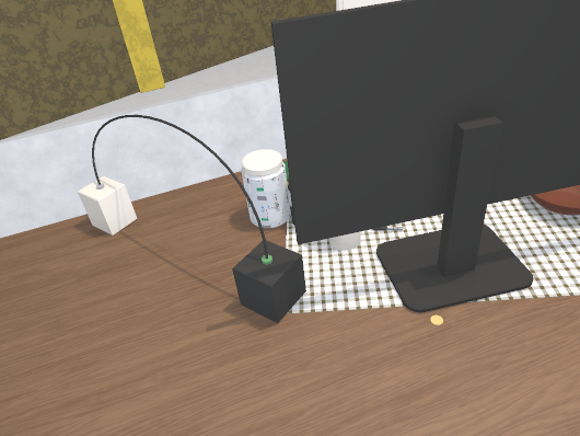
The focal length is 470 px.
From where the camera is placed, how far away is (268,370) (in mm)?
680

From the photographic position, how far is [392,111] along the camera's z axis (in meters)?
0.61

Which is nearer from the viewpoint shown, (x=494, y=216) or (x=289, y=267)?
(x=289, y=267)

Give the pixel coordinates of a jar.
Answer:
[266,187]

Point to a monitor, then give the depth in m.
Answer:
(439,110), 0.620 m

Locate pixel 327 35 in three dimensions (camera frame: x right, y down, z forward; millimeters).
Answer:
(43, -208, 532)

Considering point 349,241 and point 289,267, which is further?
point 349,241

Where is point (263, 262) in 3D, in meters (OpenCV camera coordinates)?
(-0.042, 0.069, 0.730)

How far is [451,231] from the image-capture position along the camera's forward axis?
0.72m

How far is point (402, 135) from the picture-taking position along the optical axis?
63.1cm

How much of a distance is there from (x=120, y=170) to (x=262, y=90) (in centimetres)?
42.7

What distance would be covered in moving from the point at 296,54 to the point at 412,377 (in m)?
0.46

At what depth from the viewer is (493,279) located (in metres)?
0.76

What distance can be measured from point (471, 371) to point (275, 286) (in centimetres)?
29.9

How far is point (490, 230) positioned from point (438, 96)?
35.4 centimetres

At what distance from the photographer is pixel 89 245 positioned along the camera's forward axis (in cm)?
95.7

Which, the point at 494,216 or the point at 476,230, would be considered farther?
the point at 494,216

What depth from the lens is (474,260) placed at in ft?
2.52

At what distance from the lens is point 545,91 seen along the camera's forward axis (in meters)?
0.64
